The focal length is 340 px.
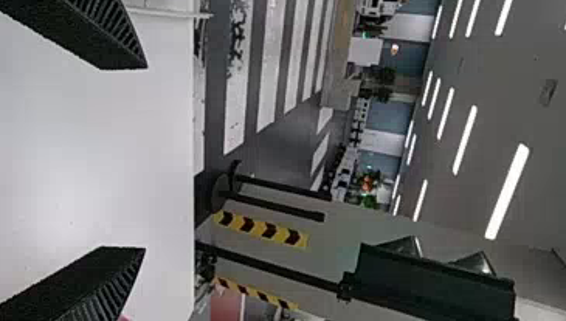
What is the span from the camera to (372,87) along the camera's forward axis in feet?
46.980

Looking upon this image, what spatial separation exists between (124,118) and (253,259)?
1462mm

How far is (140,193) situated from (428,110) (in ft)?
37.210

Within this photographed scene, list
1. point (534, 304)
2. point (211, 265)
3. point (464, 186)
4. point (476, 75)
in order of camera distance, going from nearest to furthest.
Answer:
1. point (534, 304)
2. point (211, 265)
3. point (464, 186)
4. point (476, 75)

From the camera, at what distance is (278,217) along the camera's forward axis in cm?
286.5

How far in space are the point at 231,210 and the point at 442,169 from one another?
19.140 ft

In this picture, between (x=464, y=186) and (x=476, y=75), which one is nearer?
(x=464, y=186)

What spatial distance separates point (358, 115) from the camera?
48.525ft

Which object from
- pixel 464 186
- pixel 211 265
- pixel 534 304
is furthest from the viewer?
pixel 464 186

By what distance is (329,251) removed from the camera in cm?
257.9

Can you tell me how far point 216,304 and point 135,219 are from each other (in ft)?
10.421

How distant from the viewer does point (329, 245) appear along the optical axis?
8.559 feet

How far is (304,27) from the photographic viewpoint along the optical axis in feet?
14.224

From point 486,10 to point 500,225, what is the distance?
468.2 cm

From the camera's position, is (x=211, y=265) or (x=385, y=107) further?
(x=385, y=107)

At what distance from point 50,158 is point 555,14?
4.866 m

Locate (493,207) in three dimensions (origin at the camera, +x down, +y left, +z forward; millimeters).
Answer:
(571, -2579, 4222)

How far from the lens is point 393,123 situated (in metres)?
14.643

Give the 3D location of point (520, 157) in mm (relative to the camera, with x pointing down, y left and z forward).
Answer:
(-34, -2563, 3735)

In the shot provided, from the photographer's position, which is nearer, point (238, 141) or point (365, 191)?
point (238, 141)

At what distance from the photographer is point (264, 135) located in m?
3.655

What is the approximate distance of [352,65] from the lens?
9.371 metres

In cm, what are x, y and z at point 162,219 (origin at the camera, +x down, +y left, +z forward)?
(11.9, 24.4, 66.6)
